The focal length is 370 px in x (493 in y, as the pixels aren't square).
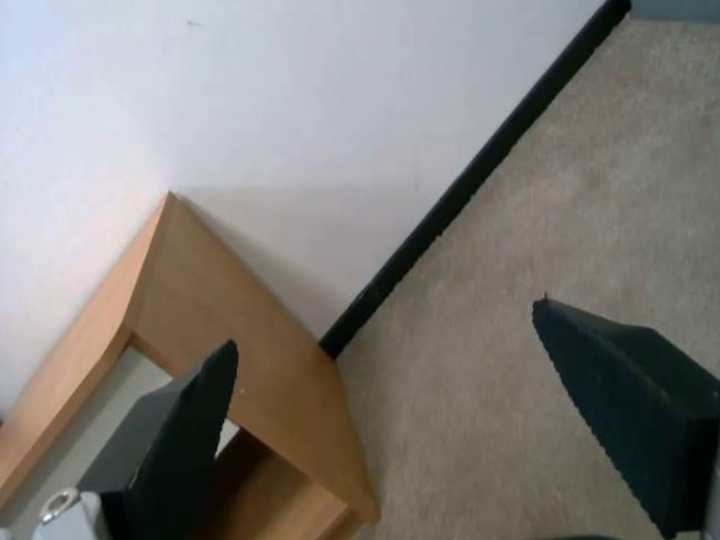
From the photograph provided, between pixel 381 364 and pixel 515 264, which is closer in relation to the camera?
pixel 515 264

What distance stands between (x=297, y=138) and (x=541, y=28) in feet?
1.611

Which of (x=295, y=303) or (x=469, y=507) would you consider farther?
(x=295, y=303)

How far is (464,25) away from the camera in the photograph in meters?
0.657

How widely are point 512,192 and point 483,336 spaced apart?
0.798 ft

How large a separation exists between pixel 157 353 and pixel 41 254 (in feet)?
1.318

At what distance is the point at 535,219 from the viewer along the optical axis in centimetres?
67.7

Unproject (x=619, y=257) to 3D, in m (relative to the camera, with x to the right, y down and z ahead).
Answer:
(0.395, -0.015, 0.553)

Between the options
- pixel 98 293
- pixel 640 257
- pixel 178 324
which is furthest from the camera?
pixel 98 293

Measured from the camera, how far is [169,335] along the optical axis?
1.411 feet

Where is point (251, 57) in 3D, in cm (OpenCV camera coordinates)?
(-17.5, -25.8, 59.5)

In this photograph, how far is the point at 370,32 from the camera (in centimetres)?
62.4

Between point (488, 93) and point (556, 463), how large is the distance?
51.0cm

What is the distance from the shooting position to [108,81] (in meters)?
0.559

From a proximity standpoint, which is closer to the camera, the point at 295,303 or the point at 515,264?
the point at 515,264

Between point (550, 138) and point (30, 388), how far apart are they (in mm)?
999

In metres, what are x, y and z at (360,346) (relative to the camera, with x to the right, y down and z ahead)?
(0.001, 0.129, 0.828)

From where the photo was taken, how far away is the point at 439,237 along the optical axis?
2.649 feet

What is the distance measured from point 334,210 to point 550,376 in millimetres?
436

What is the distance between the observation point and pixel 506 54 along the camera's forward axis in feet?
2.285

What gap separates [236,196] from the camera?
67.2 cm

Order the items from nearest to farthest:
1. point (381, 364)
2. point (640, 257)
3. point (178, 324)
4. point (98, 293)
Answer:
point (178, 324) < point (640, 257) < point (98, 293) < point (381, 364)

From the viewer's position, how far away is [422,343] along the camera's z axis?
2.377 ft
